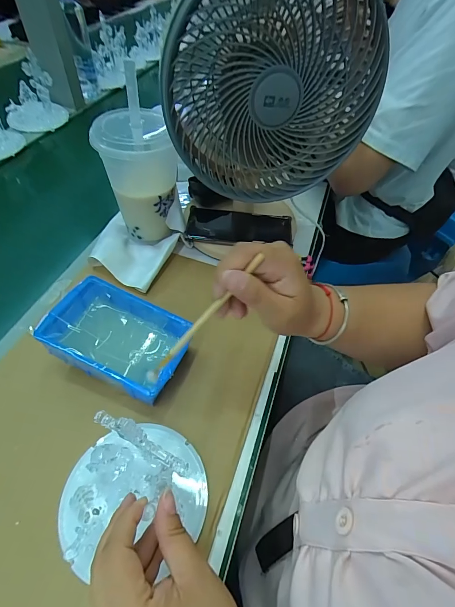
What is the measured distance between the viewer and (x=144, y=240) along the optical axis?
520 mm

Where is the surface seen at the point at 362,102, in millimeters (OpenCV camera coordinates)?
(141, -210, 342)

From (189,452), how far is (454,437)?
0.233 meters

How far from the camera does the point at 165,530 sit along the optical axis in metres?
0.218

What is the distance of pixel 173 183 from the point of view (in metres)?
0.466

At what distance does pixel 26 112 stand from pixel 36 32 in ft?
0.550

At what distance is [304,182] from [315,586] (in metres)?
0.381

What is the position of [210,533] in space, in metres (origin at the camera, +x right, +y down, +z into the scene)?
(-0.015, 0.207, 0.295)

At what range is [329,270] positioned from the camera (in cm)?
91.5

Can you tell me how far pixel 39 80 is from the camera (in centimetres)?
73.8

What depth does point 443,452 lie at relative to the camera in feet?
0.600

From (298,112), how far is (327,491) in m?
0.353

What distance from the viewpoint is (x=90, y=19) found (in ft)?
4.531

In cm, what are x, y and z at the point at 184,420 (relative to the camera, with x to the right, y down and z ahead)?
(-4.7, 12.7, 35.5)

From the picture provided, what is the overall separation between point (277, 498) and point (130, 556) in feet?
0.802

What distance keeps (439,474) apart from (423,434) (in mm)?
23

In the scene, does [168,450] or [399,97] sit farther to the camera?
[399,97]

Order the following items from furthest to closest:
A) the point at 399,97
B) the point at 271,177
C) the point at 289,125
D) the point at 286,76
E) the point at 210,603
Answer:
1. the point at 399,97
2. the point at 271,177
3. the point at 289,125
4. the point at 286,76
5. the point at 210,603

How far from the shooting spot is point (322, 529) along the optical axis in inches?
8.66

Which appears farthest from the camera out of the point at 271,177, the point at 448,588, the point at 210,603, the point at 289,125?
the point at 271,177

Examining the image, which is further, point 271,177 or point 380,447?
point 271,177

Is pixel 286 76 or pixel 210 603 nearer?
pixel 210 603

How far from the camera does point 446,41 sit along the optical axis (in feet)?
1.356
